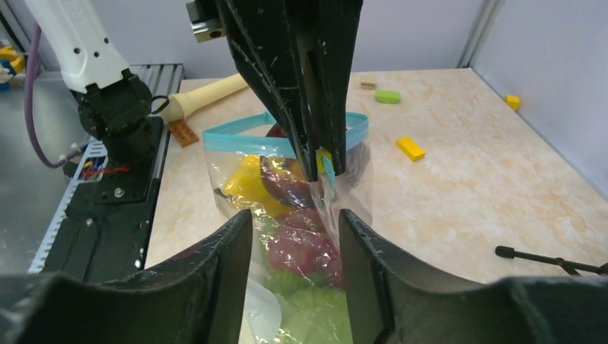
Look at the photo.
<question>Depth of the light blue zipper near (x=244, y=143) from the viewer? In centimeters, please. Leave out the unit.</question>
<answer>19.7</answer>
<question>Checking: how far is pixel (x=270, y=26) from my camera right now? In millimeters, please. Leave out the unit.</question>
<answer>107</answer>
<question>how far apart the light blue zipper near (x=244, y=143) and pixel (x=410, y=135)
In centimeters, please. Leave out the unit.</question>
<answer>46.3</answer>
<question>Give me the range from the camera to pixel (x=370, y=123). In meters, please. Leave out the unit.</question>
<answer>0.605</answer>
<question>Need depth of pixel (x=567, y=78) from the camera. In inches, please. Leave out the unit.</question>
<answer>22.8</answer>
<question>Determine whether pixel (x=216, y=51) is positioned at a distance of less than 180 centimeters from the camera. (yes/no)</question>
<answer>Yes</answer>
